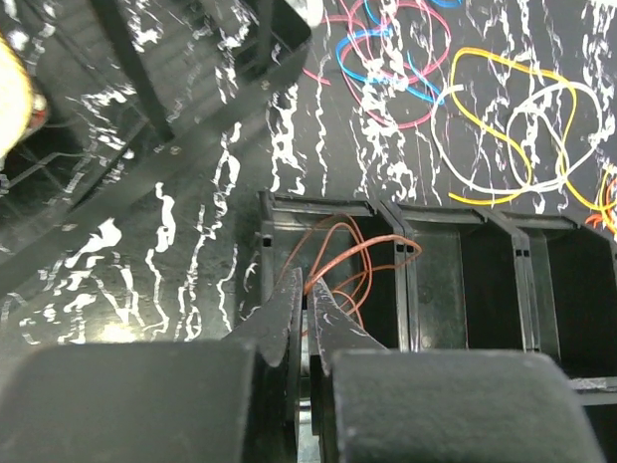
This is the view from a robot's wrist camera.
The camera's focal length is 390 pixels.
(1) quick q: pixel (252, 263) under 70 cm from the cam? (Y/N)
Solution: Y
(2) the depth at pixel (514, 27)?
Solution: 52.0 cm
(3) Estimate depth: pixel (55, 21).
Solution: 36.7 cm
